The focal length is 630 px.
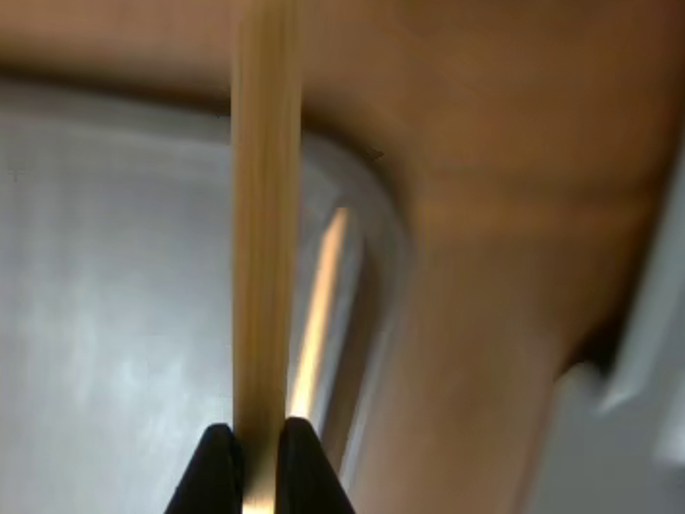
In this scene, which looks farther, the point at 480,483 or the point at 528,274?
the point at 480,483

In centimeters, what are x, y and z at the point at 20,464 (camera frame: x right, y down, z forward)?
(-13.2, 8.6, 24.2)

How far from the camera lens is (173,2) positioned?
0.196 meters

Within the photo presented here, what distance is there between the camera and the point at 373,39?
0.207m

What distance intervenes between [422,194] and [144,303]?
0.107 metres

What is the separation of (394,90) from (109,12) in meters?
0.097

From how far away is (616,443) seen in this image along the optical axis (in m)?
0.240

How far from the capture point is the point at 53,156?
203mm

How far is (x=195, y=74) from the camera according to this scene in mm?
204

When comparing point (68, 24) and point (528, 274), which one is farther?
point (528, 274)

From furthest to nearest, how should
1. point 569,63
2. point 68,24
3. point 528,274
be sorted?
point 528,274 > point 569,63 > point 68,24

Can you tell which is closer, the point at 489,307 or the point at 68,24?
the point at 68,24

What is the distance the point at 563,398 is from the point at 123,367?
16.7 cm

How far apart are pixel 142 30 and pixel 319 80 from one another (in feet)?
0.199

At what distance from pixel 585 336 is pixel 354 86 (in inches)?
5.00

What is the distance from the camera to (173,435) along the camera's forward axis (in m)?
0.245

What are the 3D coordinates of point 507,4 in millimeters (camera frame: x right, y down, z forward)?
(51, -80, 209)

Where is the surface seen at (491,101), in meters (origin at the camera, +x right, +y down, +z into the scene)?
(0.048, -0.052, 0.218)

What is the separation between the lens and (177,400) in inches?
9.44

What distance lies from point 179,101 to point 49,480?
0.165 meters

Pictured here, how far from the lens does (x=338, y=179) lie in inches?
8.42

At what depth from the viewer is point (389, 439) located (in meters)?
0.258

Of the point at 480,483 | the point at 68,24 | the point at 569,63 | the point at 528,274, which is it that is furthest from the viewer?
the point at 480,483
